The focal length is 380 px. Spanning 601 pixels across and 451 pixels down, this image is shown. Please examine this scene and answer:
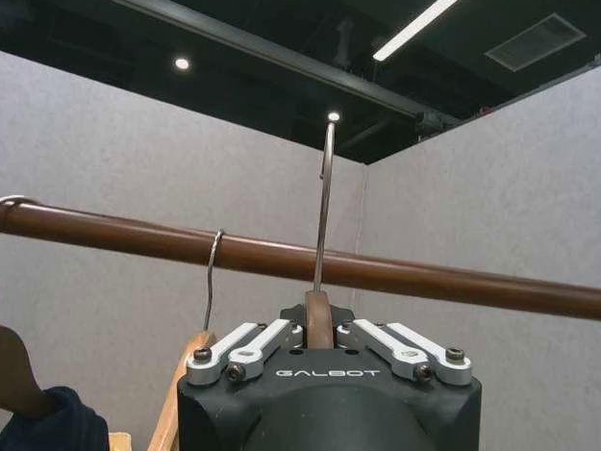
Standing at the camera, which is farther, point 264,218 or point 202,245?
point 264,218

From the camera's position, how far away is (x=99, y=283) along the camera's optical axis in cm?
166.8

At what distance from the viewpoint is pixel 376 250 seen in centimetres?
205.0

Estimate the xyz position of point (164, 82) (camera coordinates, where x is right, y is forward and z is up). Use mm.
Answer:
(-1785, 4932, 1888)

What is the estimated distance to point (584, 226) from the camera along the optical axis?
1116mm

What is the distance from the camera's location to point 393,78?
458.8 centimetres

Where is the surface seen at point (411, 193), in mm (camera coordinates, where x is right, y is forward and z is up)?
(552, 1885, 158)

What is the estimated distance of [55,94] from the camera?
1671 mm

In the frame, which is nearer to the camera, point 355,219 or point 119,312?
point 119,312

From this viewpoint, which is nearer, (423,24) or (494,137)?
(494,137)

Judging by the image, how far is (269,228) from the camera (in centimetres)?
202.6

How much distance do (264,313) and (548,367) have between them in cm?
122.1

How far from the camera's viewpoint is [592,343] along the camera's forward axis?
103.3 cm

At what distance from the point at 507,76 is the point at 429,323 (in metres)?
3.296

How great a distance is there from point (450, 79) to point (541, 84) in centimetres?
93.5

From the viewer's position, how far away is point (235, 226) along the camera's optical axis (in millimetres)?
1929

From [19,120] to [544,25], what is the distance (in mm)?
3745
